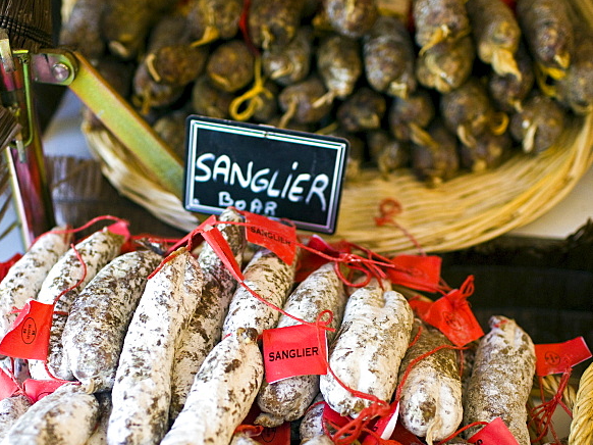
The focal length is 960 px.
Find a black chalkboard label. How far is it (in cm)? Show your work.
Position in the image: (263, 171)
Edge pixels: (185, 157), (340, 186)
Apparent size = √((340 − 185)² + (186 − 157)²) = 158 px
True size ≈ 13.4 cm
Distance = focal length × true size ÷ apparent size = 960 × 13.4 ÷ 158 = 81.4 cm
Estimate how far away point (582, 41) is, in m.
1.035
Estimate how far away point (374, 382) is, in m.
0.678
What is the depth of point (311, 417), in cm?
70.4
